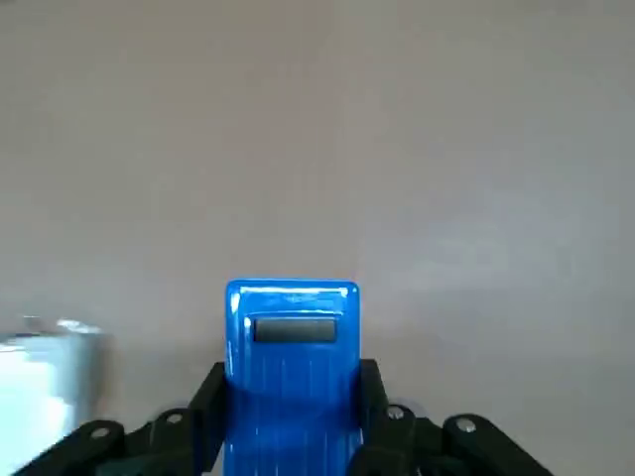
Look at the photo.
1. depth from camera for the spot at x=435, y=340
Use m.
0.248
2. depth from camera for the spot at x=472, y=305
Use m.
0.248
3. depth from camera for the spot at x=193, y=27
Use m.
0.317
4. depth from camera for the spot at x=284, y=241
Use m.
0.274
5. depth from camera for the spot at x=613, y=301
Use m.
0.237
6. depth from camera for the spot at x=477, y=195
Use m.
0.260
